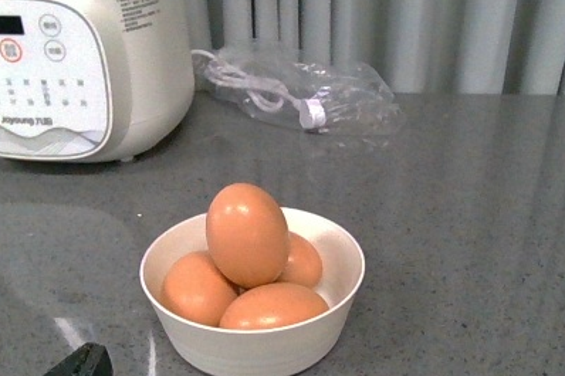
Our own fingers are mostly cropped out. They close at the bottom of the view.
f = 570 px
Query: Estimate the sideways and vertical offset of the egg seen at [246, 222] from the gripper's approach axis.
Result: 0.027 m to the left / 0.066 m down
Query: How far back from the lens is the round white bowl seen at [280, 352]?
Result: 0.272 m
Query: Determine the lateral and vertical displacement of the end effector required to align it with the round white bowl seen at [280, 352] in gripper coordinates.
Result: 0.010 m to the left / 0.116 m down
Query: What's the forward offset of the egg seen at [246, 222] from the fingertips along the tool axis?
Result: 0.170 m
